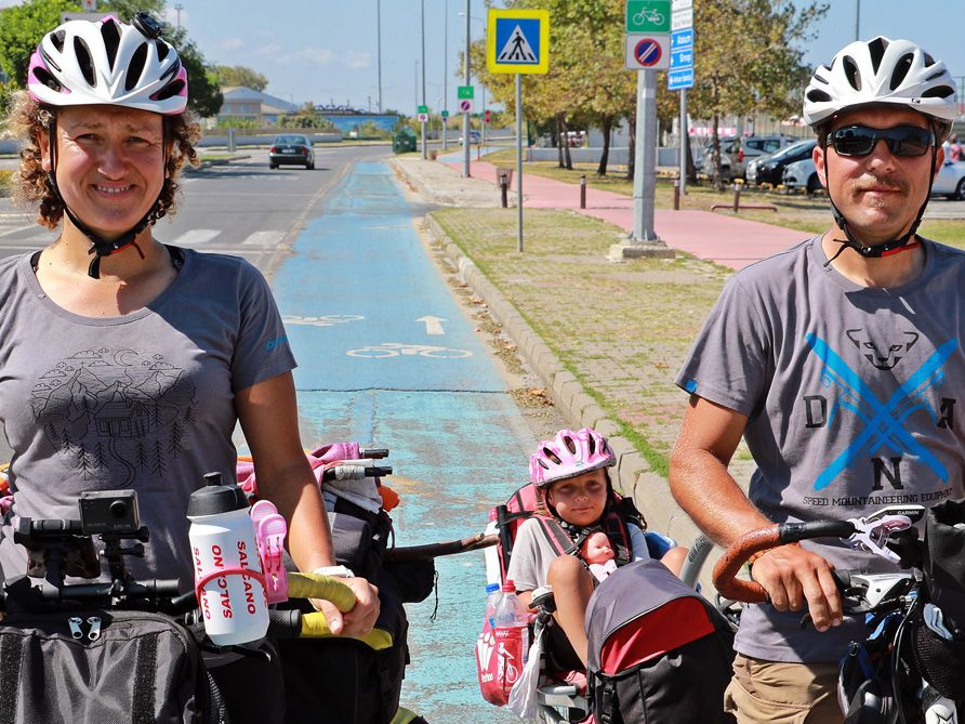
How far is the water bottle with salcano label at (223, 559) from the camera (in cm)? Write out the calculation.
Endpoints: (208, 474), (241, 645)
True span ≈ 26.6 cm
Span in the image = √((241 - 208)² + (645 - 474)²) = 174 px
Focal length ≈ 1430 px
Distance from the camera = focal length · true span / span in the image = 1430 · 26.6 / 174 = 218.6 cm
